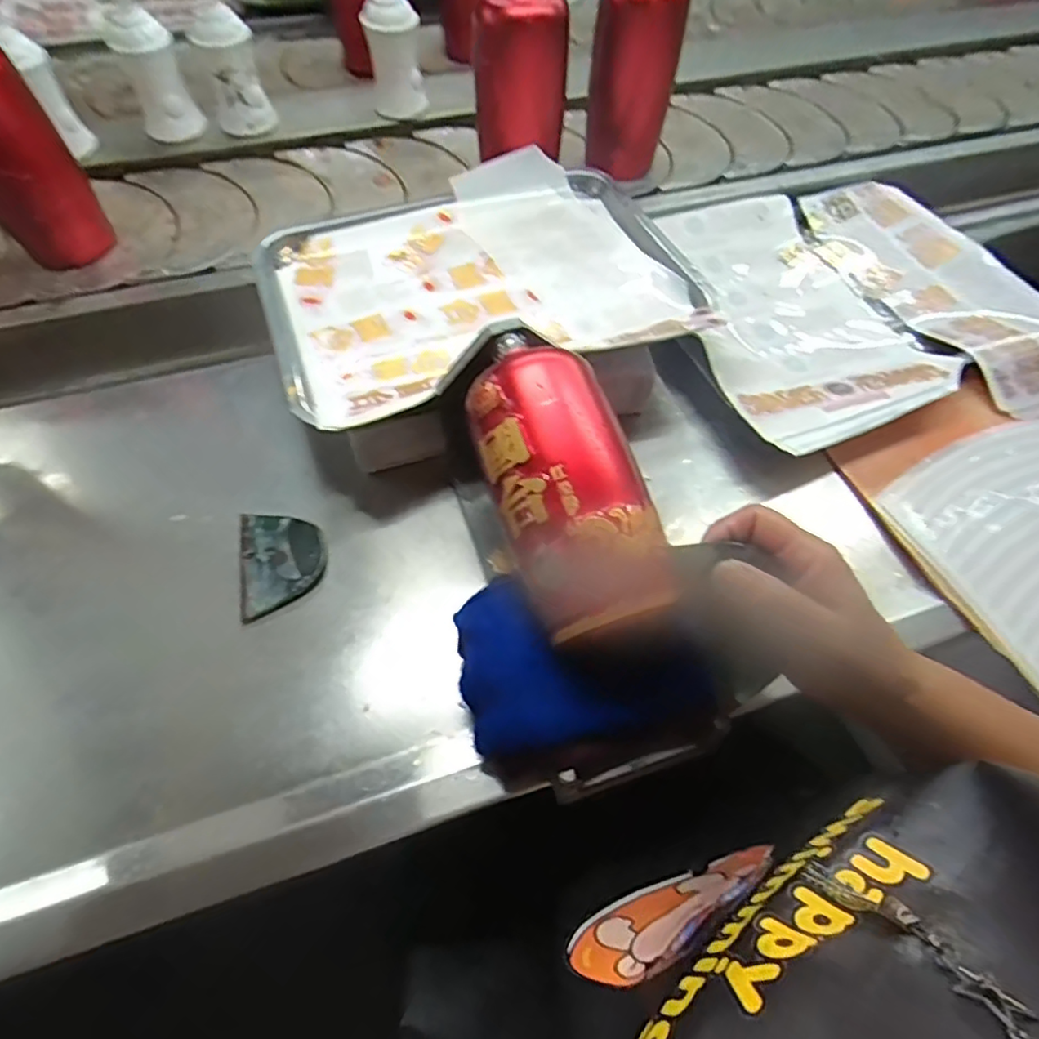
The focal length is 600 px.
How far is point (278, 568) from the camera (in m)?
0.421
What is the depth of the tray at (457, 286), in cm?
50.8
